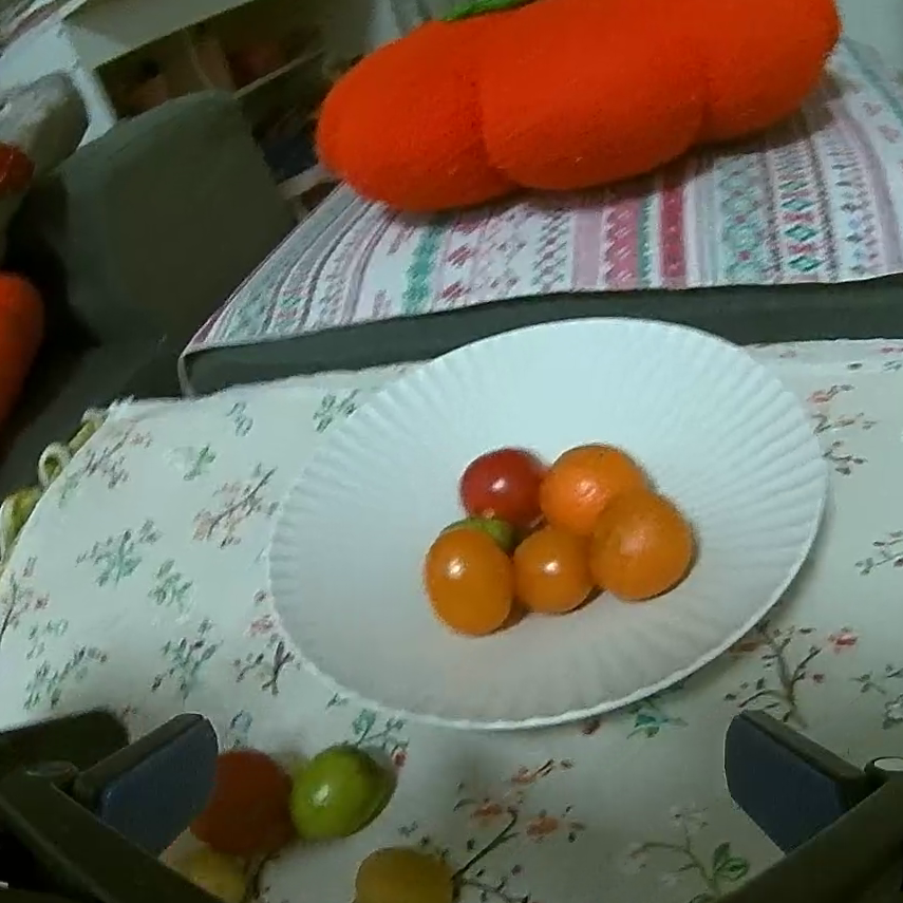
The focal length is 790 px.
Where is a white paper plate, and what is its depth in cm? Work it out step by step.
Location: (362, 601)
Edges: (277, 623), (812, 429)
Apparent size = sqrt((812 - 277)^2 + (623 - 429)^2) = 569 px
Real size: about 20.6 cm
Distance = focal length * real size / apparent size = 790 * 20.6 / 569 = 28.6 cm
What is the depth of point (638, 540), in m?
0.25
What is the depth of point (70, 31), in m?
0.86
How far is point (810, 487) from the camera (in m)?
0.25
